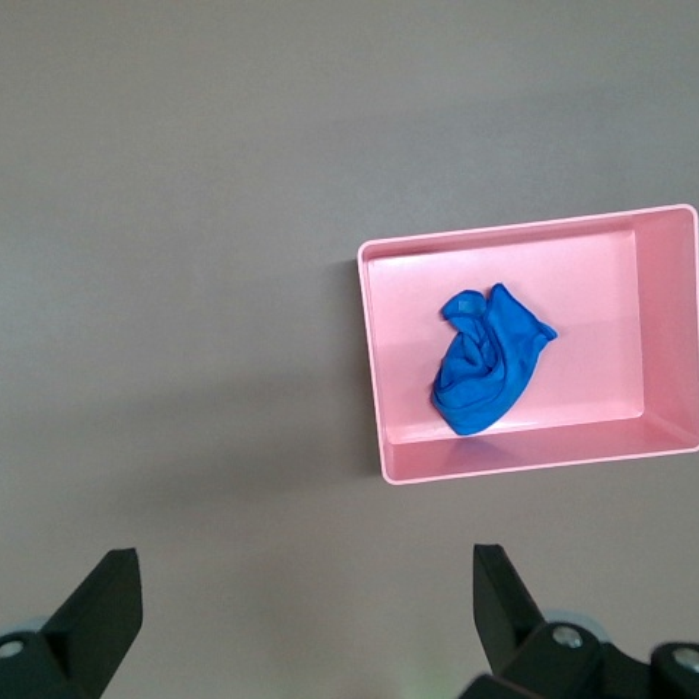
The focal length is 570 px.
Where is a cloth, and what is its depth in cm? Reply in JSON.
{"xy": [488, 364], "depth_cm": 61.8}
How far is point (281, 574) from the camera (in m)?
0.681
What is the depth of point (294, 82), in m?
0.598
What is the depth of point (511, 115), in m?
0.598
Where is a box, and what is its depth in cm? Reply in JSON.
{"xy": [613, 392], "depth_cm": 64.3}
